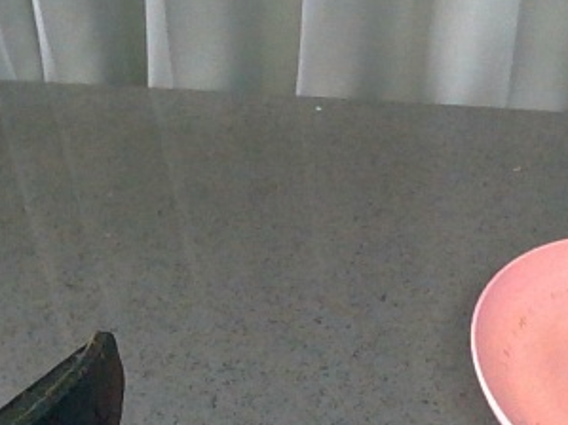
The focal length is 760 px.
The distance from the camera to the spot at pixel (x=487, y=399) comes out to 40.3 cm.
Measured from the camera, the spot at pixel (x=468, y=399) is 40.4 cm away.
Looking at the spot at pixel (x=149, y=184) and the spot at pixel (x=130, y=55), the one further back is the spot at pixel (x=130, y=55).
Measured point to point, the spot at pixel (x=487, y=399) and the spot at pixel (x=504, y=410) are 3.3 cm apart.
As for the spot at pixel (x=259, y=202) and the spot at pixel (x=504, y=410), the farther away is the spot at pixel (x=259, y=202).
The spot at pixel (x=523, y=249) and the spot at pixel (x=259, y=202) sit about 20.1 cm from each other.
